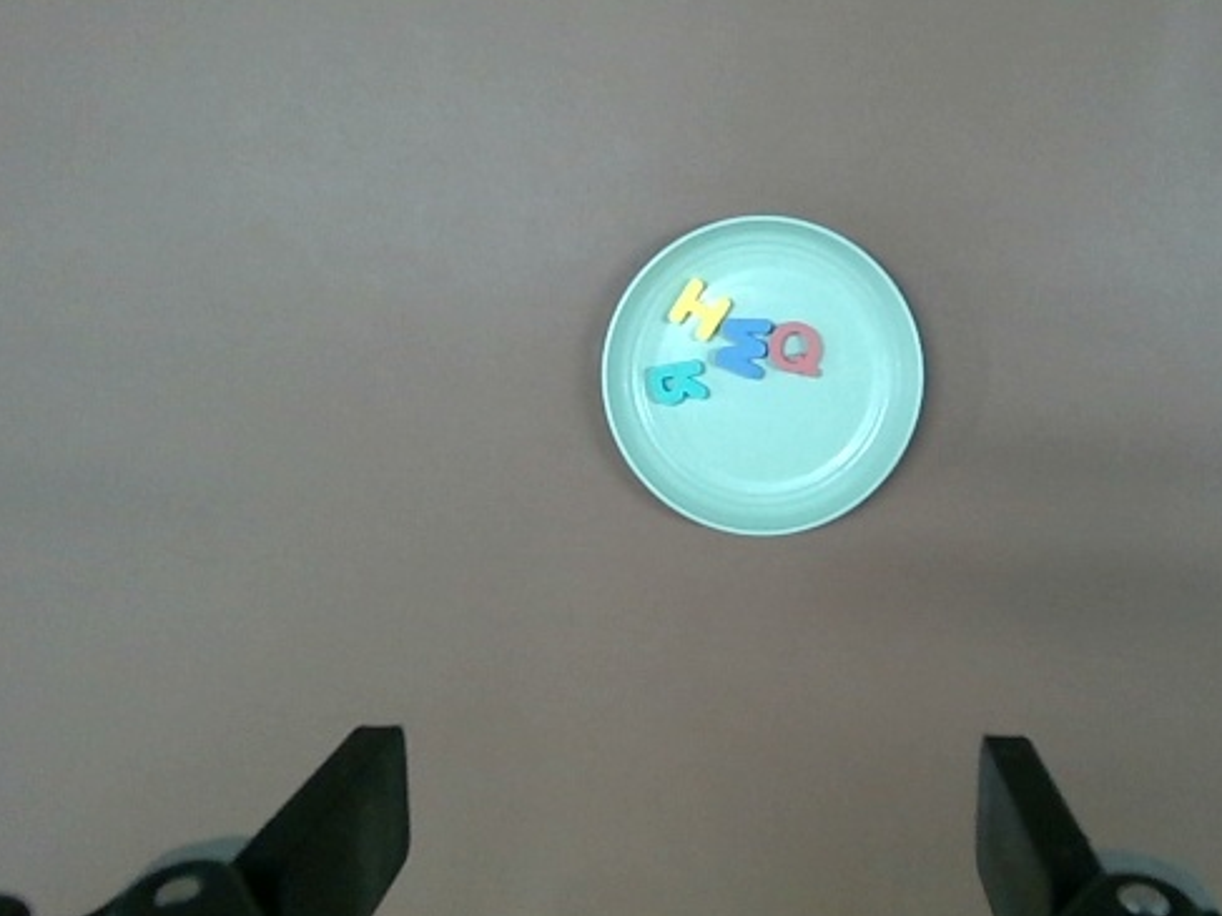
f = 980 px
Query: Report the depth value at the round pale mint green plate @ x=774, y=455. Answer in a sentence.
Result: The estimated depth of the round pale mint green plate @ x=774, y=455 from the camera is 24.9 in.
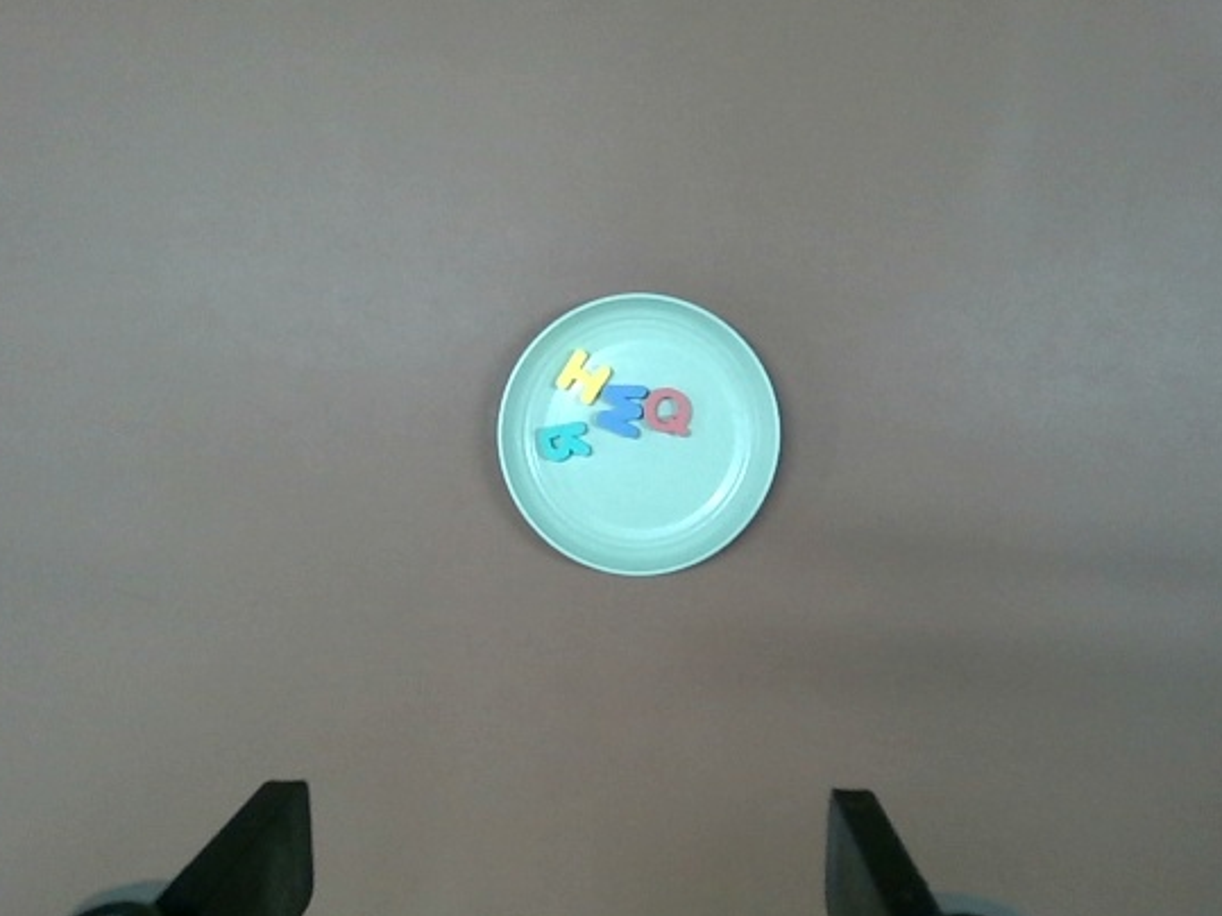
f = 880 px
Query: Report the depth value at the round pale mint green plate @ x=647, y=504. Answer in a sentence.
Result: The estimated depth of the round pale mint green plate @ x=647, y=504 from the camera is 25.5 in.
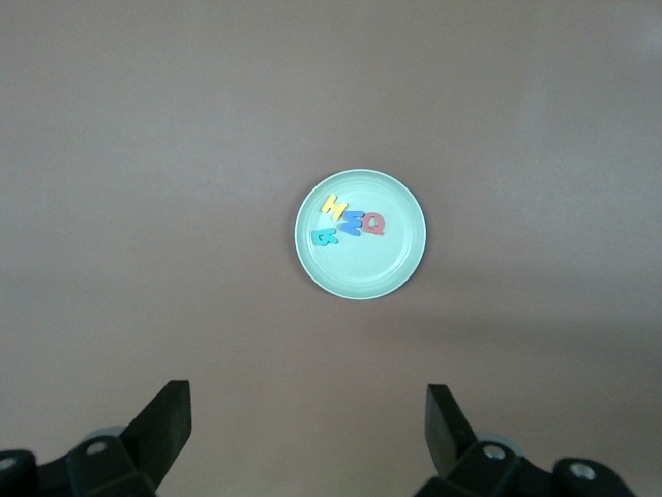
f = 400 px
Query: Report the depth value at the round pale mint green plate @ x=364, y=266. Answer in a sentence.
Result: The estimated depth of the round pale mint green plate @ x=364, y=266 from the camera is 25.1 in.
